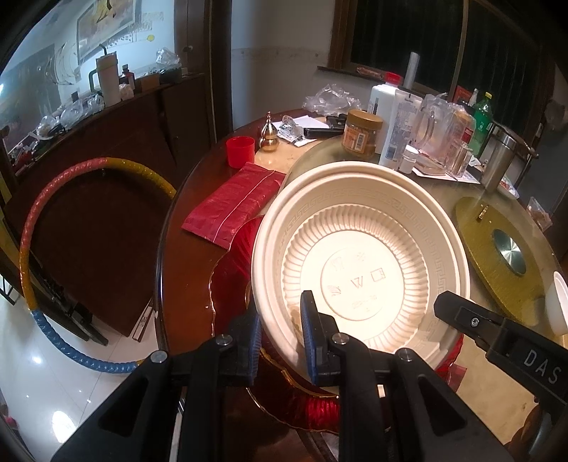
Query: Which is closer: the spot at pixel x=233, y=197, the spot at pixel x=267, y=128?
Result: spot at pixel x=233, y=197
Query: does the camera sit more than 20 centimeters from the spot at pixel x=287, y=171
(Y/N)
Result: Y
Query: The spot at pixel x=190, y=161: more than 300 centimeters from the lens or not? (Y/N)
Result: N
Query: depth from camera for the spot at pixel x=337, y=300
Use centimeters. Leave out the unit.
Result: 14.4
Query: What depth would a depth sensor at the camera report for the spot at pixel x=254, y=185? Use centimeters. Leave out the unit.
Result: 32.1
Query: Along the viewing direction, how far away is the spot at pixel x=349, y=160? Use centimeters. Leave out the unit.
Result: 42.3
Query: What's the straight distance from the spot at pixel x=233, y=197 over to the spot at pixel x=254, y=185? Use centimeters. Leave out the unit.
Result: 4.1
